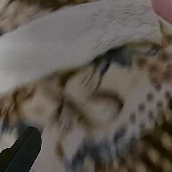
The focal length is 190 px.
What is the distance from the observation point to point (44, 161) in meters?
0.219

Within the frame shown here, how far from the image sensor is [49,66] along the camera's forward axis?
0.726 feet

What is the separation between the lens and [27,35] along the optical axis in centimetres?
23.5

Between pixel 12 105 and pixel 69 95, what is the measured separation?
0.081m

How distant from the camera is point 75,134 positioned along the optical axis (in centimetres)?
21.1

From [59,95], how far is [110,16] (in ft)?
0.359

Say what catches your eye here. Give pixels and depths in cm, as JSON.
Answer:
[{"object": "bedspread", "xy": [89, 98], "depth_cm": 21.0}]

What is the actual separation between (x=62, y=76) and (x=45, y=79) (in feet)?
0.071

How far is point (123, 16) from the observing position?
0.673 feet

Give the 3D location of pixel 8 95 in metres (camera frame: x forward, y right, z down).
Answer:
(0.232, -0.102, 0.014)

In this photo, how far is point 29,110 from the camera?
226 mm

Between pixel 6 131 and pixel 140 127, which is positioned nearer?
pixel 140 127

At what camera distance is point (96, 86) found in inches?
8.17

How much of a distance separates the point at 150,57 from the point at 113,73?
4.5cm

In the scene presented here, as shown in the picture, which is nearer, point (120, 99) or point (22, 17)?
point (120, 99)

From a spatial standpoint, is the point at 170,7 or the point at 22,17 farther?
the point at 22,17

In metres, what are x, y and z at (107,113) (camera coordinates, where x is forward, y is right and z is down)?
(0.204, 0.023, 0.030)

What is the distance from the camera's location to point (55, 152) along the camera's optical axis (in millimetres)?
216
